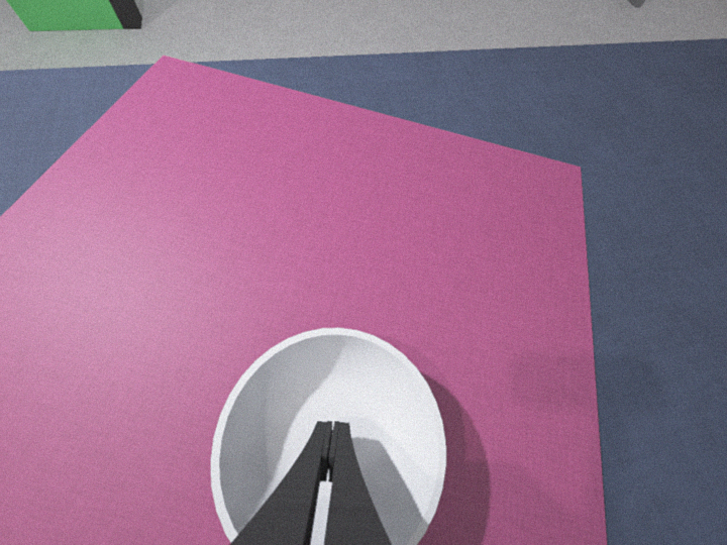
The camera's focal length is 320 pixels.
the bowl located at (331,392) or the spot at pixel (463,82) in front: The bowl located at (331,392)
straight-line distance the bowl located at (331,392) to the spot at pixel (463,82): 0.293 meters
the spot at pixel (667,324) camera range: 0.200 meters
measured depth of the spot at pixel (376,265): 0.197 meters
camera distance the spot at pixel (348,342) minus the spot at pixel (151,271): -0.029 meters
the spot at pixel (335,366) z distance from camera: 0.159 meters
